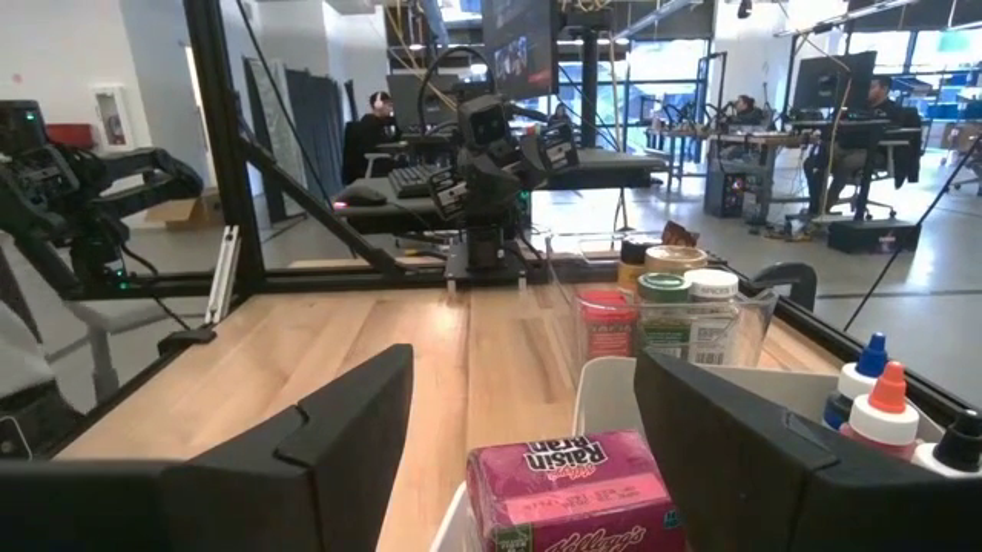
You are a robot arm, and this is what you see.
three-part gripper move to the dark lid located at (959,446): 9 in right, then 4 in down, then 4 in forward
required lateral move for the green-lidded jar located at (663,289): right
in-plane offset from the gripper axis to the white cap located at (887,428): 8 in right, then 4 in down
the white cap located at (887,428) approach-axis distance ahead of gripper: 4 in
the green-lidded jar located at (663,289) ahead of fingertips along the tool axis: 11 in
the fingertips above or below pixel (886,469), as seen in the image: above
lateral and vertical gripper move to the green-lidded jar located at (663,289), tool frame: 5 in right, then 4 in down
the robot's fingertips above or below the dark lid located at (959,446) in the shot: above
